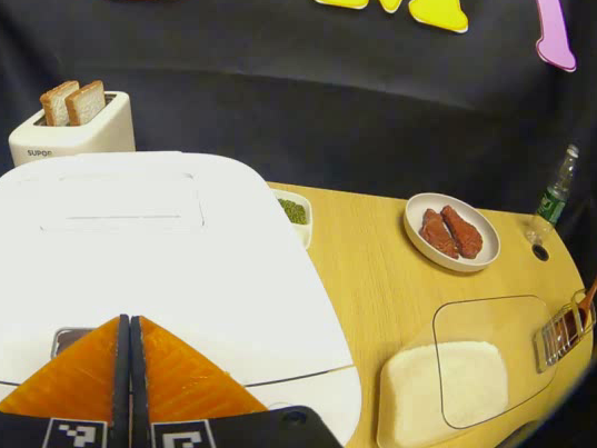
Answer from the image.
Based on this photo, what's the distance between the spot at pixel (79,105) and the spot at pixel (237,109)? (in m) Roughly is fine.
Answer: around 0.30 metres
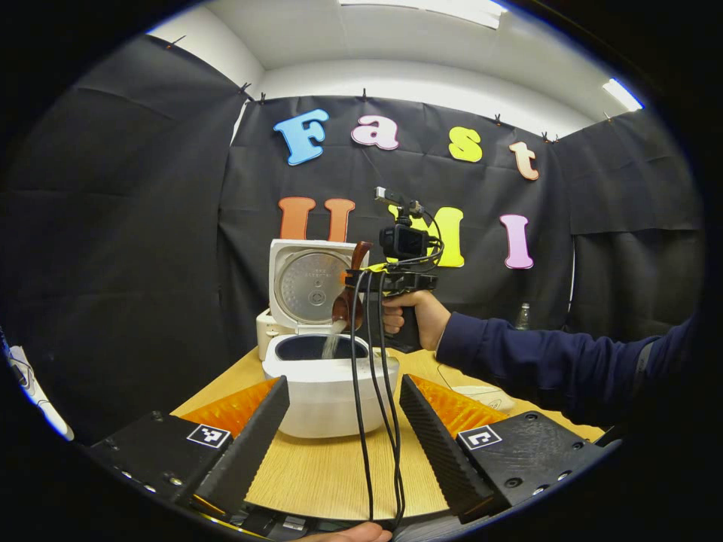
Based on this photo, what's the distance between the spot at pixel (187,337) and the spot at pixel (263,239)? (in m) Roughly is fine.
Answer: around 0.52 metres
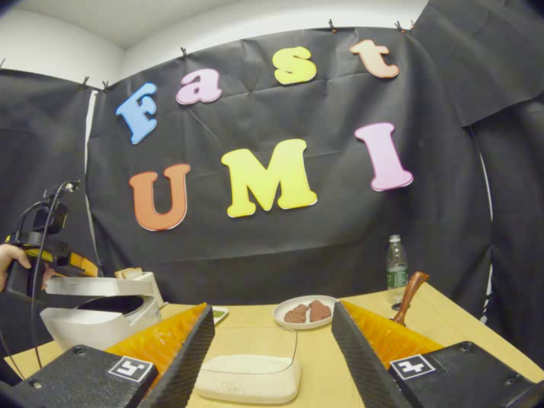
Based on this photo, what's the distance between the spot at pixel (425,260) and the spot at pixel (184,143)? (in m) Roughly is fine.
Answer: around 1.13 metres
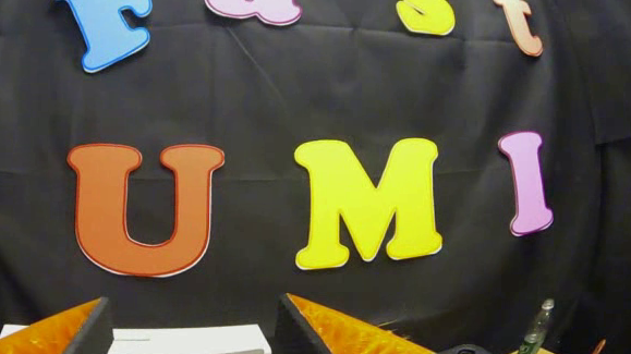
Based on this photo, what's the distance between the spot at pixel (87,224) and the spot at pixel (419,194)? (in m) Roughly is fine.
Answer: around 0.65 metres
